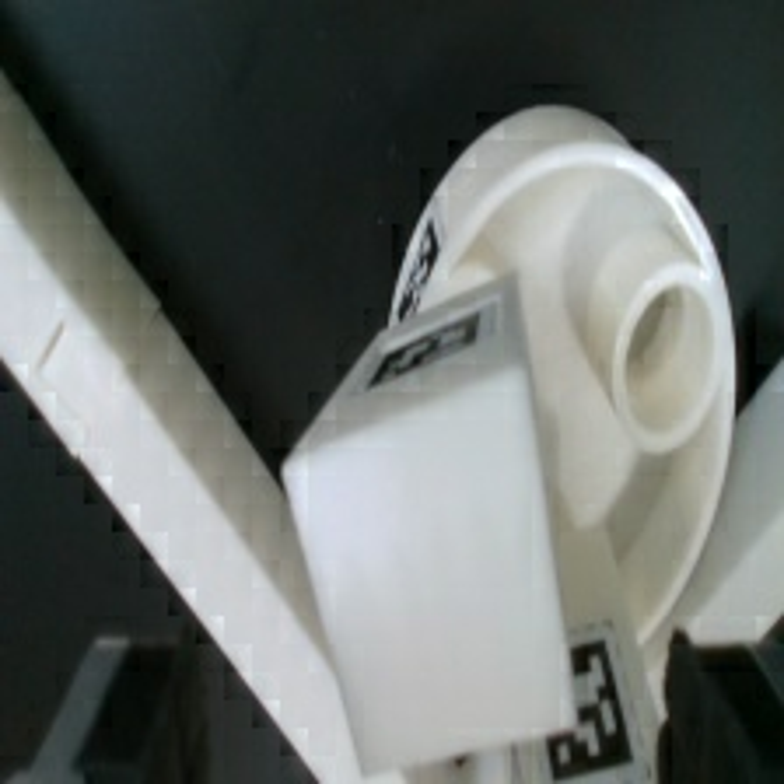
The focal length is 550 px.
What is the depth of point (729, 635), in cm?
18.2
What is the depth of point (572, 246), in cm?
17.0
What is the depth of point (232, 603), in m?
0.166
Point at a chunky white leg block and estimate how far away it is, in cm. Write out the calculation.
Location: (418, 495)
Edges: (301, 545), (544, 511)
Size in the image = √((544 - 301)² + (545 - 511)²) = 245 px
True size ≈ 3.5 cm
Distance = focal length × true size / size in the image = 550 × 3.5 / 245 = 7.9 cm
